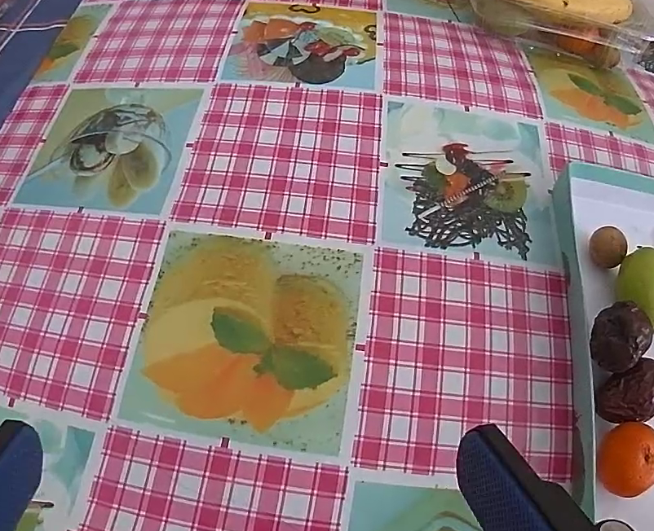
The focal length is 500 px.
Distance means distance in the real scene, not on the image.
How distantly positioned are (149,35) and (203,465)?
33.9cm

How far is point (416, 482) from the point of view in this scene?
222 mm

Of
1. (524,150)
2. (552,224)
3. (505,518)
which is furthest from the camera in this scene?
(524,150)

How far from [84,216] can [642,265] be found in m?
0.334

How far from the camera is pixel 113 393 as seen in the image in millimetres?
233

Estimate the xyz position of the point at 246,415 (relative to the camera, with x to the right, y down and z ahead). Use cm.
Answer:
(-3.8, 7.3, 23.3)

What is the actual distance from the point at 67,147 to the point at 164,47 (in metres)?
0.117

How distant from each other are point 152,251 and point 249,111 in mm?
123

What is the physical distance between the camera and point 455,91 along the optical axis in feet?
1.124

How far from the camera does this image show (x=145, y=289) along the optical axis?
0.862 feet

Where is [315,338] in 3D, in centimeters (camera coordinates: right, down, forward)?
(-0.6, 3.7, 25.6)

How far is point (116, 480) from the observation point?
0.691ft

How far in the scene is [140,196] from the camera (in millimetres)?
293

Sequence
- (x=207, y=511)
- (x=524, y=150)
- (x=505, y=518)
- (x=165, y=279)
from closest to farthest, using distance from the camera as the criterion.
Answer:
(x=505, y=518) → (x=207, y=511) → (x=165, y=279) → (x=524, y=150)

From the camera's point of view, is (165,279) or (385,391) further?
(165,279)

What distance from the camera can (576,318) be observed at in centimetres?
24.9

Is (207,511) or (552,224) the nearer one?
(207,511)

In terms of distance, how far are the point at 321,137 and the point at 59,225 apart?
0.179 meters

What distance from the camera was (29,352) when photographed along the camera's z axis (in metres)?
0.239

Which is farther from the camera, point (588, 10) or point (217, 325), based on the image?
point (588, 10)

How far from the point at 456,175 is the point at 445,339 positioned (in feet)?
0.368

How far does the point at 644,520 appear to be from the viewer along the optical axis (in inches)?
8.23

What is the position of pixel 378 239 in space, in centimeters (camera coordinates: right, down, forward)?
(3.0, -1.5, 28.6)
